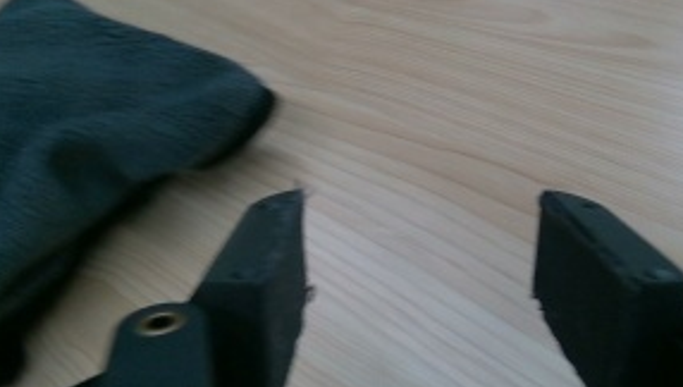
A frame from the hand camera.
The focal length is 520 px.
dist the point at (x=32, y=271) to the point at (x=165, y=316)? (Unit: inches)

5.7 in

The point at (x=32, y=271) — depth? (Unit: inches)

7.3 in

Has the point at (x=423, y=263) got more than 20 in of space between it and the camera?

nope

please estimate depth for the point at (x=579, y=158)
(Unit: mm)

193 mm

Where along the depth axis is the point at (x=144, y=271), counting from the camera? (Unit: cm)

20.0 cm

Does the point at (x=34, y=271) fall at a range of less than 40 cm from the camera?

yep

